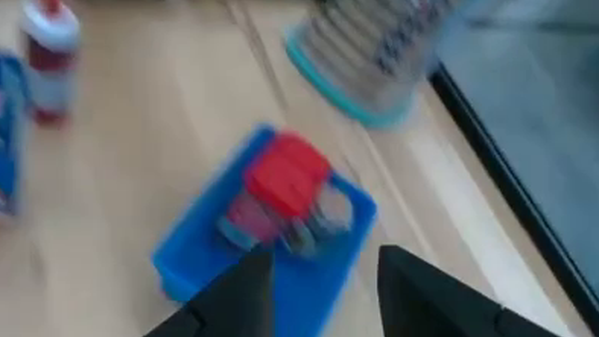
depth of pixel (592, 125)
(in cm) Roughly 270.9 cm.
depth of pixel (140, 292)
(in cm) Roughly 33.3 cm.
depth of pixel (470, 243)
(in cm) Roughly 50.3 cm.
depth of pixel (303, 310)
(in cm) Roughly 35.3 cm.
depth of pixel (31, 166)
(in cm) Roughly 35.0 cm.
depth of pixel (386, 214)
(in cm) Roughly 47.6 cm.
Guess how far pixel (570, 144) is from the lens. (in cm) Roughly 249.4 cm.
